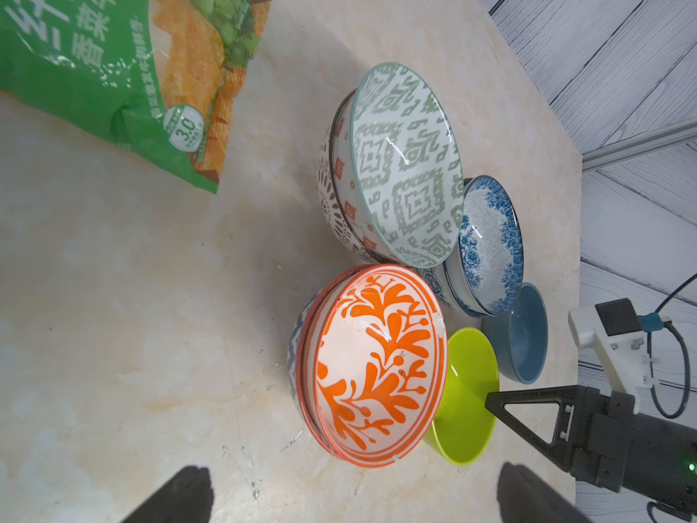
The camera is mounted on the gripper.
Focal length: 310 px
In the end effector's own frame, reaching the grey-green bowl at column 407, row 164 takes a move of 51 millimetres right, 61 millimetres up and 205 millimetres forward.
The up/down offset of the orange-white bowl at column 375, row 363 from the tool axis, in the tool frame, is 59 millimetres down.
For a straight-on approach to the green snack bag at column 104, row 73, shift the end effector 103 millimetres left and 107 millimetres up.
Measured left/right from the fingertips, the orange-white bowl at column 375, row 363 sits 24 millimetres right.
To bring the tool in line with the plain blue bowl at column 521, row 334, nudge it right.
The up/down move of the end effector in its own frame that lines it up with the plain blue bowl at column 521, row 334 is 144 millimetres down.
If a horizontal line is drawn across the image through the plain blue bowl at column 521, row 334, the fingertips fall below it.
